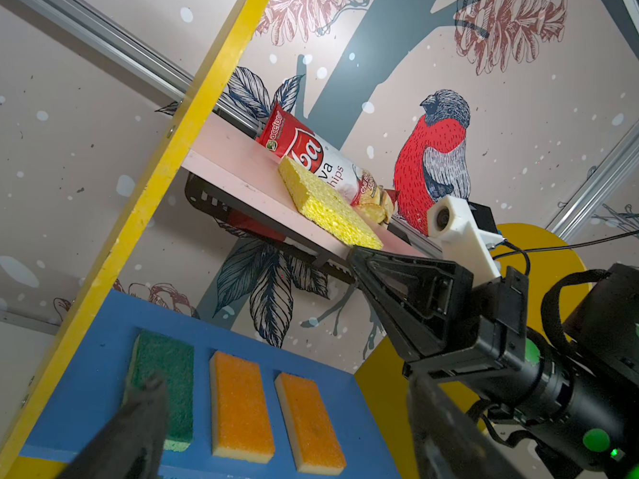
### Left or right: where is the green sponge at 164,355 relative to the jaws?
left

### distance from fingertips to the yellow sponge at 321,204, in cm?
17 cm

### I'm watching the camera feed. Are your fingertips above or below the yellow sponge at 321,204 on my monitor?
below

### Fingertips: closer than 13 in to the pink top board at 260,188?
yes

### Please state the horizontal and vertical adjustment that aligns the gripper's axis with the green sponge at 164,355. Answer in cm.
14 cm left / 24 cm down

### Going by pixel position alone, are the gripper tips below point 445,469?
no

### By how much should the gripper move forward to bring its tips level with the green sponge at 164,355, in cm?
21 cm

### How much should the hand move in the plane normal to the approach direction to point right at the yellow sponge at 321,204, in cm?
3 cm right / 3 cm down

